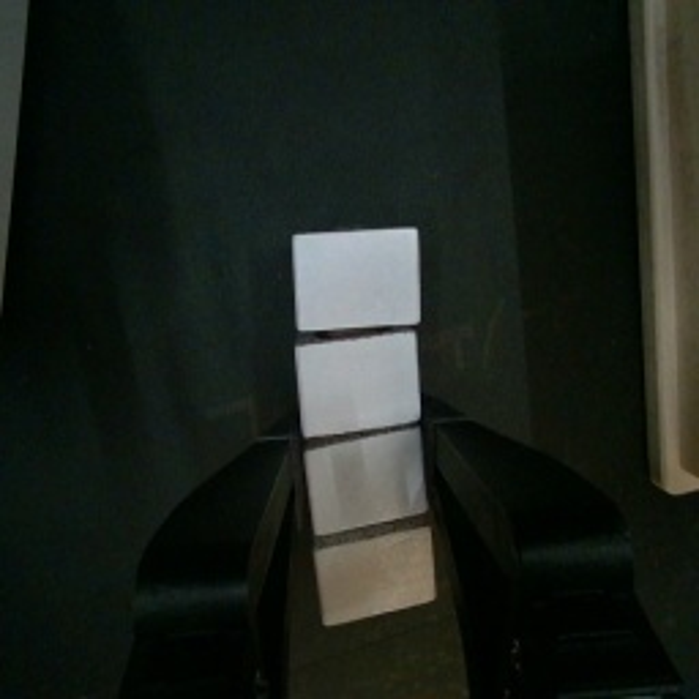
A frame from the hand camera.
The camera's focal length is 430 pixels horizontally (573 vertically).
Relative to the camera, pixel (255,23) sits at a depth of 156 millimeters.
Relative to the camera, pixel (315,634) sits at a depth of 184 millimeters.
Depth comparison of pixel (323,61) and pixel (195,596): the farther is pixel (323,61).
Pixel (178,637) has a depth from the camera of 69 millimeters.
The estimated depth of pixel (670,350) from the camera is 172 millimeters.
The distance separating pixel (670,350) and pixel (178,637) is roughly 191 millimeters.
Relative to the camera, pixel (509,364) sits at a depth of 176 millimeters.
